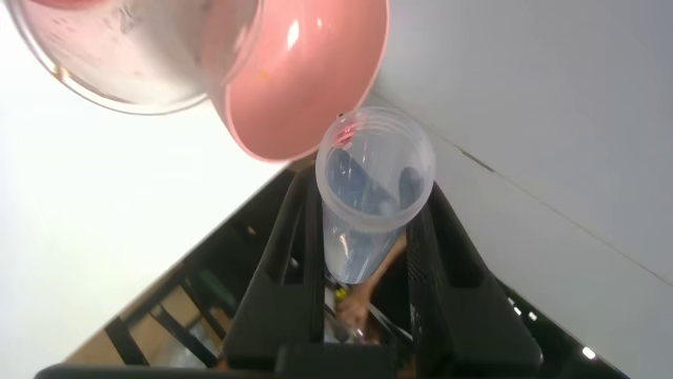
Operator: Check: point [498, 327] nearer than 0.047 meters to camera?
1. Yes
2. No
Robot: 2
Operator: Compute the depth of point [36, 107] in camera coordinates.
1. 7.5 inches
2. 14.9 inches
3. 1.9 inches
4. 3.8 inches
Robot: 1
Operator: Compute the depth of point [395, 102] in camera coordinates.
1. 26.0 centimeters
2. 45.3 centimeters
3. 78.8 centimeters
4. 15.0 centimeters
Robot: 2
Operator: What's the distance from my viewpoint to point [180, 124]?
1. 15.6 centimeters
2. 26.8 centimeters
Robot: 2
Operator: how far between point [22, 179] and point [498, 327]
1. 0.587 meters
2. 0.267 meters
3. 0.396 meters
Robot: 2
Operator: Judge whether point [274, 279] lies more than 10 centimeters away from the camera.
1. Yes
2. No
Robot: 2
